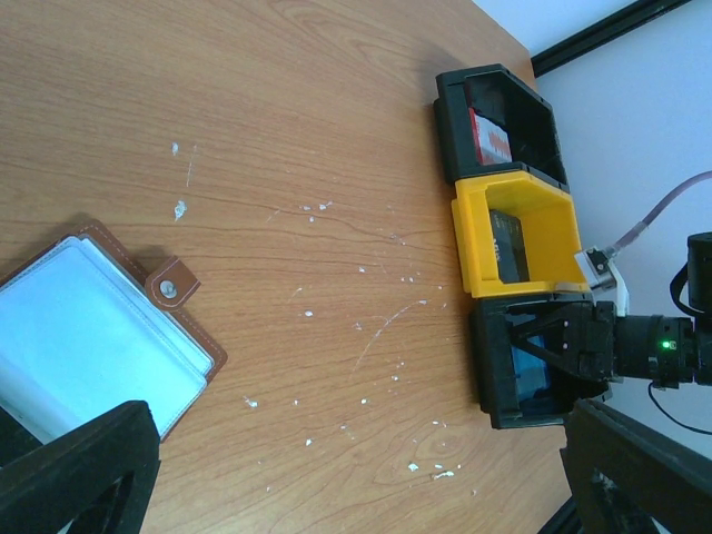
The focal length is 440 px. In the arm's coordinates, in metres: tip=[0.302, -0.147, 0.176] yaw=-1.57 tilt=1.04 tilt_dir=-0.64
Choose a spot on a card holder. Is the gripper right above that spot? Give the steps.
Card holder: at (97, 333)
Where the gripper would land: (110, 421)
Error right in the image ≈ -0.016 m
Error up in the image ≈ 0.039 m
Image right, in the arm's axes = (cos(yaw), sin(yaw)) = (cos(-1.57), sin(-1.57)) = (0.001, -1.000)
Image up, in the arm's axes = (-sin(yaw), cos(yaw)) = (1.000, 0.001)
Move = error right × image right + error up × image up = -0.016 × (0.001, -1.000) + 0.039 × (1.000, 0.001) = (0.039, 0.016) m
New position = tip + move = (0.302, -0.147) + (0.039, 0.016) = (0.341, -0.131) m
Distance to move = √(0.039² + 0.016²) = 0.042 m
Lined up (within 0.02 m)? 0.042 ≥ 0.02, so no
